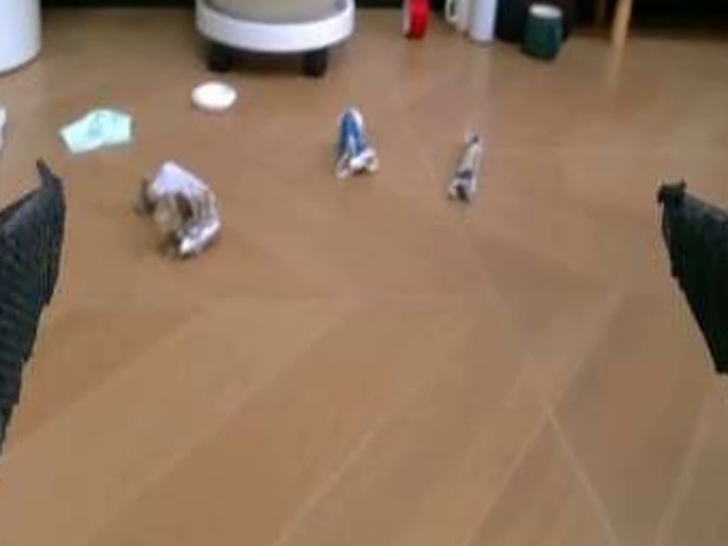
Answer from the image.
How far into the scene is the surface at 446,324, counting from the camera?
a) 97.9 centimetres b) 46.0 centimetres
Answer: a)
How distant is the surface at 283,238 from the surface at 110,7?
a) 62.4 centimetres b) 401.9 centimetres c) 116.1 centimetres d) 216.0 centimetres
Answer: c)
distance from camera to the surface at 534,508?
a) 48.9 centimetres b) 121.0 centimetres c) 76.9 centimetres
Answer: c)
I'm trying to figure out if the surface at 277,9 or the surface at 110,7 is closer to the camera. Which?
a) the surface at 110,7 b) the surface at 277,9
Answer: b)
